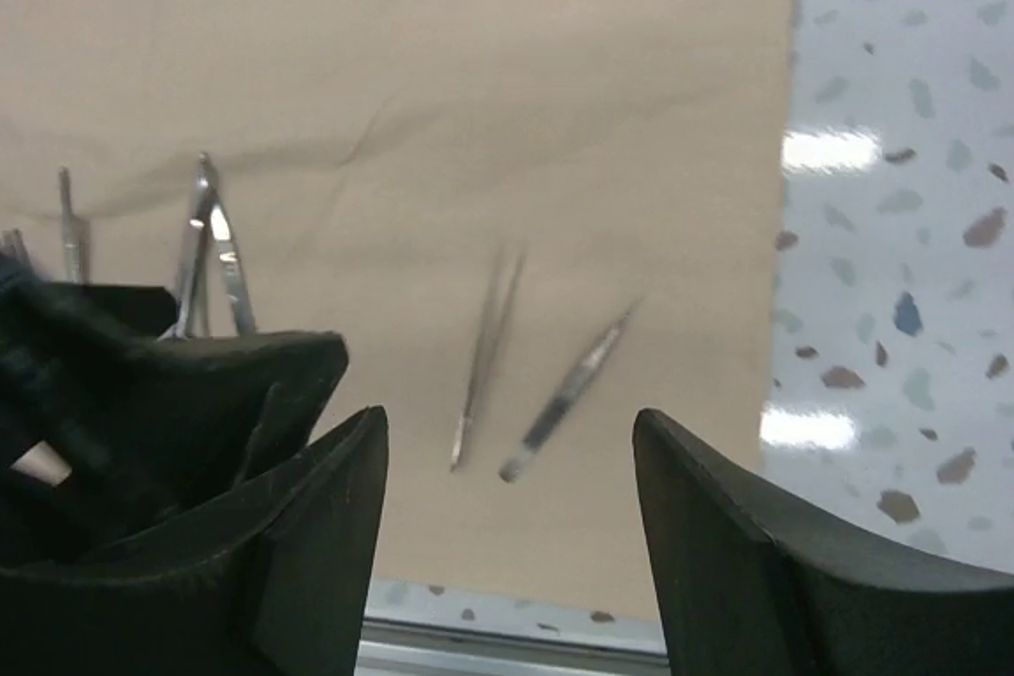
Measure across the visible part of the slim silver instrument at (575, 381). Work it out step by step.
Physical size ~ 12.4 cm
Edges: (503, 477), (639, 299)
Size in pixels = sqrt((639 - 503)**2 + (477 - 299)**2) = 224 px
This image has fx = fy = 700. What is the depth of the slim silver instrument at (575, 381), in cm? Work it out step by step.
Depth = focal length * physical size / size in pixels = 700 * 12.4 / 224 = 38.8 cm
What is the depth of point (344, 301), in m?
0.39
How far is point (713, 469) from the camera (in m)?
0.11
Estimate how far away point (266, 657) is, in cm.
7.7
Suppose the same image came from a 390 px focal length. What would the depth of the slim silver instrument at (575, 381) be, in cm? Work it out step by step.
Depth = focal length * physical size / size in pixels = 390 * 12.4 / 224 = 21.6 cm
